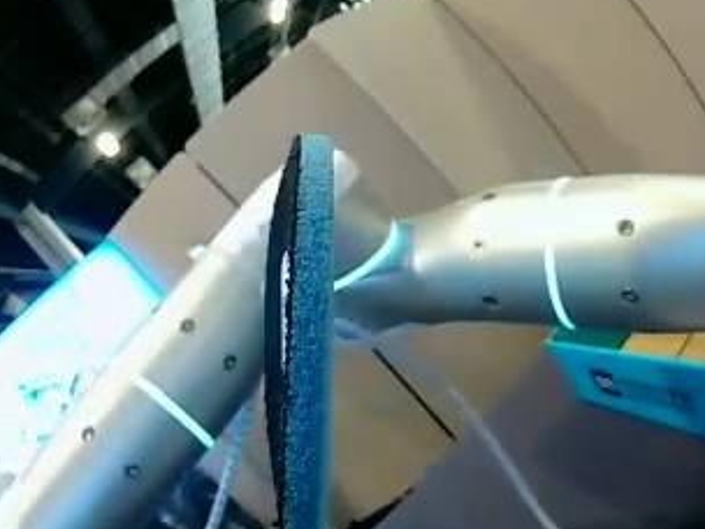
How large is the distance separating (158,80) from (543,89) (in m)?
5.122

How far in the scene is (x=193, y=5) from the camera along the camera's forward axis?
15.513 ft

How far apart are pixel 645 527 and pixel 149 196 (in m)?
1.965

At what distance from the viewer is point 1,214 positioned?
4863 mm

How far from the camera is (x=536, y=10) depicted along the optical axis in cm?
204.2

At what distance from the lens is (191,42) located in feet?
17.185

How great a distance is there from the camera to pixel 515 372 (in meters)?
2.008

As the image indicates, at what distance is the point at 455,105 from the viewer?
6.596 feet

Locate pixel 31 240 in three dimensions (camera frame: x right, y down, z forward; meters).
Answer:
(-4.139, -0.522, 5.423)

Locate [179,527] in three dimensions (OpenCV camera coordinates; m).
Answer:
(-0.766, 1.146, 1.837)

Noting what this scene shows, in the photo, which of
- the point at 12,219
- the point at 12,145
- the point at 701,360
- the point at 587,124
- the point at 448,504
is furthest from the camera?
the point at 12,219

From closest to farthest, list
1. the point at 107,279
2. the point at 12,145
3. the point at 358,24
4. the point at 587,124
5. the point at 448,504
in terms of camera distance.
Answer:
the point at 448,504 → the point at 107,279 → the point at 358,24 → the point at 587,124 → the point at 12,145

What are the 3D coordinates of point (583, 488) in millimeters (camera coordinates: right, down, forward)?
(351, 310, 611)

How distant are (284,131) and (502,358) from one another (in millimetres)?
1291

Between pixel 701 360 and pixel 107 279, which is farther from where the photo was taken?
pixel 107 279

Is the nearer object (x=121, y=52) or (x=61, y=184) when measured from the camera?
(x=121, y=52)

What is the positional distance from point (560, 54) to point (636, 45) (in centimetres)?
42.3

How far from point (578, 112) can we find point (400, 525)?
2.120 meters

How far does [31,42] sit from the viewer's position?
3723 mm

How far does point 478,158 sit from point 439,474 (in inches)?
56.43

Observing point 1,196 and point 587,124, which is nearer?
point 587,124

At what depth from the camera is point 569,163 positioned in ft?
7.368

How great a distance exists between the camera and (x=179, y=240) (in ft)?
6.289
